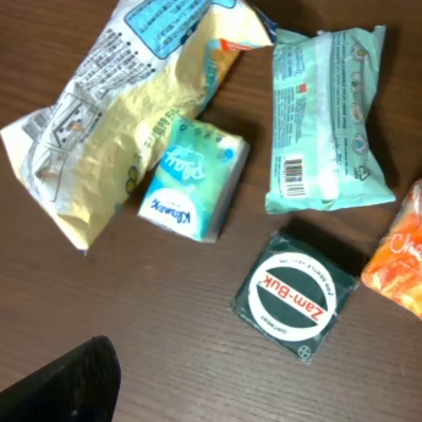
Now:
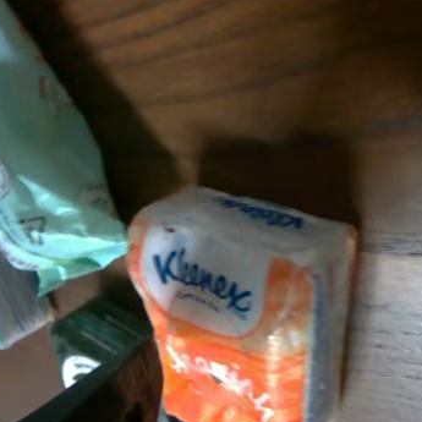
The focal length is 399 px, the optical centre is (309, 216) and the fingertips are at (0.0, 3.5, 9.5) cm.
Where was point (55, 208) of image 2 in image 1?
[375, 169]
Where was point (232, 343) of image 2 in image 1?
out of view
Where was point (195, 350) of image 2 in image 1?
[420, 240]
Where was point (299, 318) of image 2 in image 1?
out of view
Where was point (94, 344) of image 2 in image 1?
[310, 249]
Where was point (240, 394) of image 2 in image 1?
out of view
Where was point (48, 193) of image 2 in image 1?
[375, 162]
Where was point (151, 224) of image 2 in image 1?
out of view
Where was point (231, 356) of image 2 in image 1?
out of view
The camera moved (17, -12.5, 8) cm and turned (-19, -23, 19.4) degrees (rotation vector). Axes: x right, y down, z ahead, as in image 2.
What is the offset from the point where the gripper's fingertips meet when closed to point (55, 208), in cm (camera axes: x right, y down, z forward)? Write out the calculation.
Match in image 1: (375, 169)
Lens distortion: small
With the camera's turn undone = (375, 169) rotated by (19, 23, -19.4) degrees = (527, -56)
Parallax in x = 527 - 55 = 472 px
Pixels from centre = 527 - 309 = 218 px
Depth = (focal length * move right - pixels from centre * move ahead) / parallax = (399 * 17 - 218 * 8) / 472 = (6783 - 1744) / 472 = 5039 / 472 = 10.7 cm
Right of the camera = (x - centre x) * depth / focal length = (55 - 309) * 10.7 / 399 = -6.8 cm
Down from the camera = (y - centre y) * depth / focal length = (208 - 216) * 10.7 / 399 = -0.2 cm
Offset = (right, down, depth) - fingertips = (-6.8, -0.2, 10.7) - (0.0, 3.5, 9.5) = (-6.8, -3.7, 1.2) cm
Is that point where the fingertips would close? no
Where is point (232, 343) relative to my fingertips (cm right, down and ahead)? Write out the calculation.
Match in image 1: out of view, so can't triangulate
Depth by eye: about 8.8 cm
Right of the camera = (x - centre x) * depth / focal length = (232 - 309) * 8.8 / 399 = -1.7 cm
Down from the camera = (y - centre y) * depth / focal length = (343 - 216) * 8.8 / 399 = 2.8 cm
Offset = (right, down, depth) - fingertips = (-1.7, 2.8, 8.8) - (0.0, 3.5, 9.5) = (-1.7, -0.7, -0.7) cm
Is that point where the fingertips would close? yes
